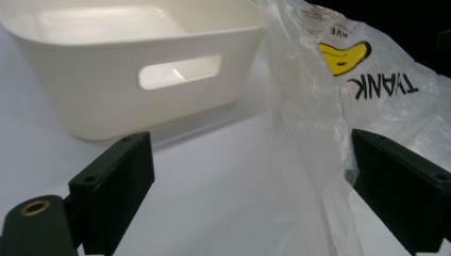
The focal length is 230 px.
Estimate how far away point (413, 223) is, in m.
0.07
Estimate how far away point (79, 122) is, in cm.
17.2
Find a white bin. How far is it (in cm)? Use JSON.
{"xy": [132, 68], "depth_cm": 15.3}
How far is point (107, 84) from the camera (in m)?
0.15
